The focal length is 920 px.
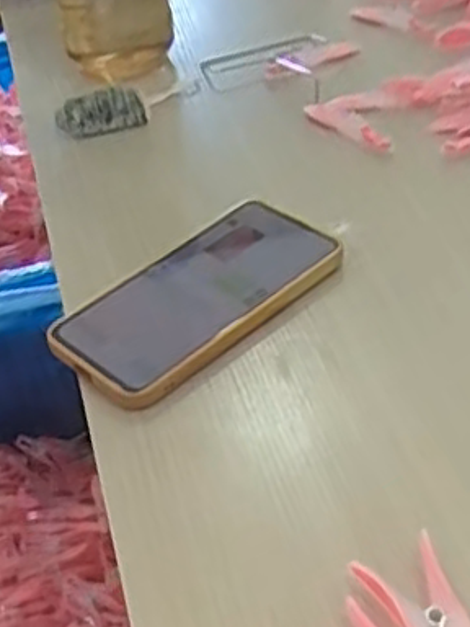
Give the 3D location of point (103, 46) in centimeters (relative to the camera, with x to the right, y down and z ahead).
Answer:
(-9.5, -19.0, 68.5)

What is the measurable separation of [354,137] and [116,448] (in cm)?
28.6

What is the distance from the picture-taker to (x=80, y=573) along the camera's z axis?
3.082 feet

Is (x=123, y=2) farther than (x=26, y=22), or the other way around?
(x=26, y=22)

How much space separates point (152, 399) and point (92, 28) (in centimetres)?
34.6

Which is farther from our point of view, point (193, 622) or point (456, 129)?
point (456, 129)

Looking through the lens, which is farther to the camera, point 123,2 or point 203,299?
point 123,2

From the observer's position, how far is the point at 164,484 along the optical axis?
41.2 cm

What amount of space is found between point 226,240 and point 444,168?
15.7cm

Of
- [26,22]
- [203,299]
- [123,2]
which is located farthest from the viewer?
[26,22]

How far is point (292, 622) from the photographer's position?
0.35 metres

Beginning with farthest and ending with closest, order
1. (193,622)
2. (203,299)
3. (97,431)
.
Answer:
1. (203,299)
2. (97,431)
3. (193,622)

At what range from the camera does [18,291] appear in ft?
3.39

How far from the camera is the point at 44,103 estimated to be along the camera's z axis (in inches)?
27.15

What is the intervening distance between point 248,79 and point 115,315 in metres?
0.27

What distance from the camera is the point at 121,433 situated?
0.43 meters

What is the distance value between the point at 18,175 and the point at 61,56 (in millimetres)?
521

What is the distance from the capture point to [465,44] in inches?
26.93

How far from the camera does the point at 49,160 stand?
60.8cm

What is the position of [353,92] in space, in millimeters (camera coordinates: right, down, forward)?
(82, -153, 662)

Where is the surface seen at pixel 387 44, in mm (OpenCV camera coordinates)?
(113, -197, 708)

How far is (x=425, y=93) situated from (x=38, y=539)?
24.46 inches

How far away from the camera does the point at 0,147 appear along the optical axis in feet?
4.08
